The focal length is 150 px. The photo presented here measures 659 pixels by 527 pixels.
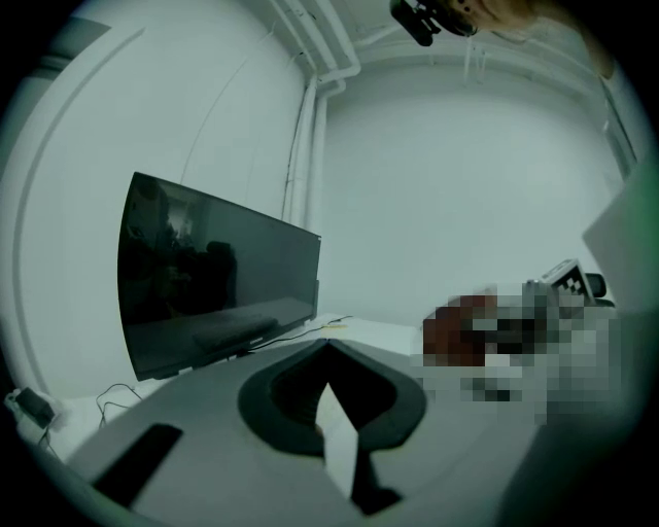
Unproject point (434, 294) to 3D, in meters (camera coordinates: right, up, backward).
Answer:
(0.642, -0.193, -0.832)

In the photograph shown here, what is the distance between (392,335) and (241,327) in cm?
70.4

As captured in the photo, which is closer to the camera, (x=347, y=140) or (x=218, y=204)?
(x=218, y=204)

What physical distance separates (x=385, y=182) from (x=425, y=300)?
0.826 m

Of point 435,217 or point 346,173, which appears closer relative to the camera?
point 435,217

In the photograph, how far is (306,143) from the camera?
0.836 m

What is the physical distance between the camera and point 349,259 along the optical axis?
1.062 meters

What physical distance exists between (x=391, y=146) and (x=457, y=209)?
2.174 ft

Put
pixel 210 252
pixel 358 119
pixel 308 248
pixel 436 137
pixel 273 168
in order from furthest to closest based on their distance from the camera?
pixel 358 119 > pixel 436 137 > pixel 273 168 > pixel 308 248 > pixel 210 252

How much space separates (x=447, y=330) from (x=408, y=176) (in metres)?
1.070

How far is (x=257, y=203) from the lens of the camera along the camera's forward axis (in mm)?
672

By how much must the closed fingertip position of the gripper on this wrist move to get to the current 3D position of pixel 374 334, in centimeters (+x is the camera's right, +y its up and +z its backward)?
(22.8, -31.2, -63.3)

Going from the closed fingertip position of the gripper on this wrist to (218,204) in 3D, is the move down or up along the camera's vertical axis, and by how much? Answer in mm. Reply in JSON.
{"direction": "up", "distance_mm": 180}

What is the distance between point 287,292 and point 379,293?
2.171 feet

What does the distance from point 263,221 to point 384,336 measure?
739 mm

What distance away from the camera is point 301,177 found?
0.795 m

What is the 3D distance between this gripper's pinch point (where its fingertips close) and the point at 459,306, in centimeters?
21.3

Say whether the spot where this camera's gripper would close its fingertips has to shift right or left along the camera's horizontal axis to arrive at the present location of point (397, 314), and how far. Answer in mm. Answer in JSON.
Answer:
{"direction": "right", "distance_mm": 432}

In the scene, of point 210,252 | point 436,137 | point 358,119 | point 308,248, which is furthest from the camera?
point 358,119

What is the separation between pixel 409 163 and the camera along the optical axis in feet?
3.000

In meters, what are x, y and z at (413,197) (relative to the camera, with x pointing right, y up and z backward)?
(0.559, 0.437, -0.906)

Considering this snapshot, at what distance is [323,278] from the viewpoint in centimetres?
112.9

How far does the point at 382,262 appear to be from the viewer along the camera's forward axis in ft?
3.192

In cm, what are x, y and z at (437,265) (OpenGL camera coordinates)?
(66.1, -1.1, -83.6)

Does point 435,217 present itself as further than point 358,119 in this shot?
No

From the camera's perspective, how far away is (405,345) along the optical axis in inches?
24.03

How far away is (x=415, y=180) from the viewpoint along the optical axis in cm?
89.9
